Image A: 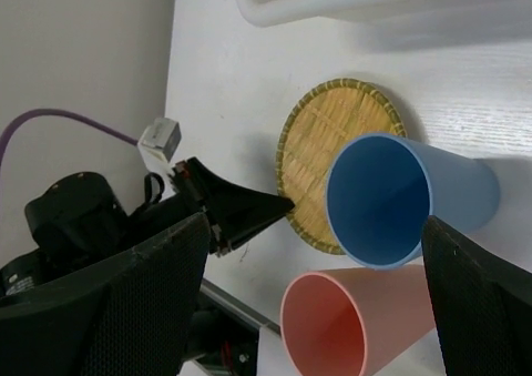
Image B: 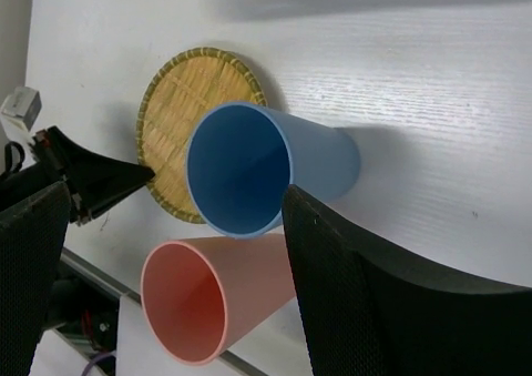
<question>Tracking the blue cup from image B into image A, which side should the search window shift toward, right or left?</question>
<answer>right</answer>
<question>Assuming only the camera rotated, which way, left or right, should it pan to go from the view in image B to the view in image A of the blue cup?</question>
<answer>left</answer>
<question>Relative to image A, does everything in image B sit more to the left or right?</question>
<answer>left</answer>
